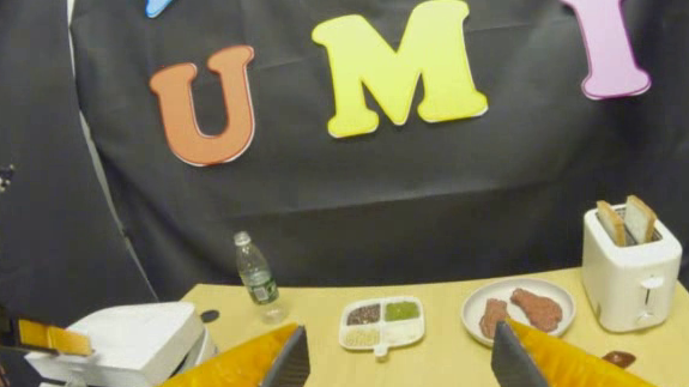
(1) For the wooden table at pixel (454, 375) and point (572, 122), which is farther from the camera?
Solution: Point (572, 122).
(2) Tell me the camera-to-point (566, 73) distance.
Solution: Around 70.1 cm.
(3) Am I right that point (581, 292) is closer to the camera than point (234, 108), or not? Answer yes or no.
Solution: Yes.
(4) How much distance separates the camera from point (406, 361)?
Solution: Around 58.9 cm.
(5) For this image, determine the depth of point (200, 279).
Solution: Around 110.6 cm.
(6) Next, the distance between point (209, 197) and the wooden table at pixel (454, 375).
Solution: Around 78.3 cm.
